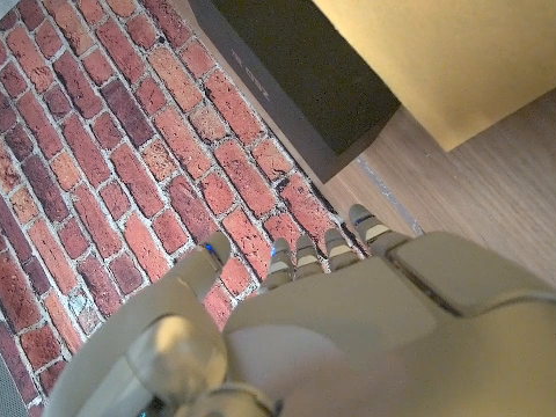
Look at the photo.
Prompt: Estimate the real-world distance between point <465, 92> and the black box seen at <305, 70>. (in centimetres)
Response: ~9.4 cm

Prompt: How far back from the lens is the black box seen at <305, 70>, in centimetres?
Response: ~17.8 cm

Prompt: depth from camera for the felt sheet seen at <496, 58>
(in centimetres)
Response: ~11.0 cm

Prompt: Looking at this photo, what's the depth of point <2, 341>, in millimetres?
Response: ~564 mm

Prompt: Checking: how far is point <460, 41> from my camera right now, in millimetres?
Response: ~117 mm

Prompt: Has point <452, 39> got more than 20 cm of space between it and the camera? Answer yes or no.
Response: no

